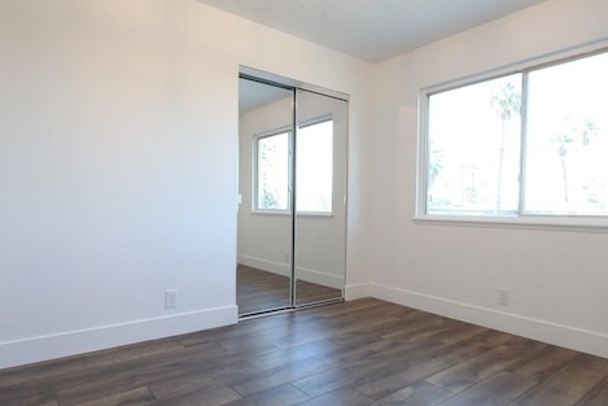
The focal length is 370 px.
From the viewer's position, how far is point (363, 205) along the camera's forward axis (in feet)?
13.6

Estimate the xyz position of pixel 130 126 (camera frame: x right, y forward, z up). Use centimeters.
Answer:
(-123, 271, 54)

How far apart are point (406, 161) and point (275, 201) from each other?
4.69ft

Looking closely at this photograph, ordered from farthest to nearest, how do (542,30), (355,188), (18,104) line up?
(355,188) > (542,30) > (18,104)

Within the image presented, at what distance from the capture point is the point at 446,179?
3.55 meters

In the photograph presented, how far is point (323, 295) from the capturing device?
398cm

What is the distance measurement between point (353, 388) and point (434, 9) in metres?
2.84

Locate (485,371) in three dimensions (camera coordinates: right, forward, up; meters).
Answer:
(1.12, 2.20, -1.04)

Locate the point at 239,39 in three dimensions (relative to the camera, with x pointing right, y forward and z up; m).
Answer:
(-0.54, 3.22, 1.37)

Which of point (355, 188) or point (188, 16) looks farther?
point (355, 188)

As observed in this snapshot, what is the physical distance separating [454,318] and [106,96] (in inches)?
130

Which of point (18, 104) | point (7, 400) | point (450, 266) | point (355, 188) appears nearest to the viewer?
point (7, 400)

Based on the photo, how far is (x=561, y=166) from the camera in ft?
9.00

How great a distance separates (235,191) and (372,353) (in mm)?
1684

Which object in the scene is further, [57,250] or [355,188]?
[355,188]

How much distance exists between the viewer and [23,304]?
2331 millimetres

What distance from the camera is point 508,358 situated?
240 cm

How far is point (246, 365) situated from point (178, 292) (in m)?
0.91

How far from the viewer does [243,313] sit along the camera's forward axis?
10.9ft

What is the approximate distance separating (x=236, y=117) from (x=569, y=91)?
2574 mm

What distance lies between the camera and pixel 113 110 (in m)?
2.65

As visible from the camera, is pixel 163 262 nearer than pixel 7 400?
No

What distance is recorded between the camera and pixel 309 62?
3.67 m
